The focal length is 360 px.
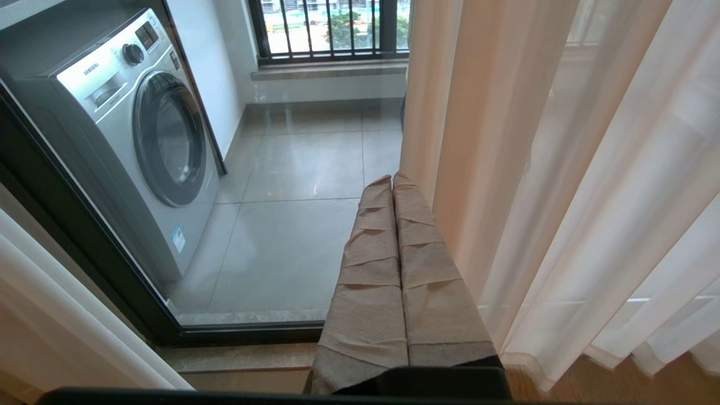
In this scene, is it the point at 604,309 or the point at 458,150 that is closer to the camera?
the point at 458,150

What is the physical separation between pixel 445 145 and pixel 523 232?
24.9cm

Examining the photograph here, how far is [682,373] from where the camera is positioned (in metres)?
1.10

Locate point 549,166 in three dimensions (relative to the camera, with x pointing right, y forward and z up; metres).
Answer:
(0.272, 0.522, 0.054)

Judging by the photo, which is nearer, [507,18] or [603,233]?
[507,18]

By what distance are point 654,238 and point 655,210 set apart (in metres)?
0.06

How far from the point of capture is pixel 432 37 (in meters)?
0.38

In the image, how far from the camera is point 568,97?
0.45 meters

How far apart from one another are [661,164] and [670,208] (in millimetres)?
81

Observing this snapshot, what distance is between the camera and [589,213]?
0.63 metres

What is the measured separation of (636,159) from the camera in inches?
22.24

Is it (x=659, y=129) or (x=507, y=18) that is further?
(x=659, y=129)

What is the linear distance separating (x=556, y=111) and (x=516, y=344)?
0.74 m

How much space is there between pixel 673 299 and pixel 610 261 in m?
0.29

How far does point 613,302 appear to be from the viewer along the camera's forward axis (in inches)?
28.24

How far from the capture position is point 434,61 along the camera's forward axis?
1.298 ft

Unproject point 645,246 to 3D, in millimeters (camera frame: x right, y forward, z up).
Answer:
(502, 635, -75)

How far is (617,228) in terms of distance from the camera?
0.65m

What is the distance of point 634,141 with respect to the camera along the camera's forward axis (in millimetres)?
543

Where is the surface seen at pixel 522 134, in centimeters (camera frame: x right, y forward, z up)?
(21.2, 47.8, 9.2)

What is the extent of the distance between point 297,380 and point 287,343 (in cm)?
14.3

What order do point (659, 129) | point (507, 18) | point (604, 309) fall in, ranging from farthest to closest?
1. point (604, 309)
2. point (659, 129)
3. point (507, 18)

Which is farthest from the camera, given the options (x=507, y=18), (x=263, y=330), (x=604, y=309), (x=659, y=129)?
(x=263, y=330)
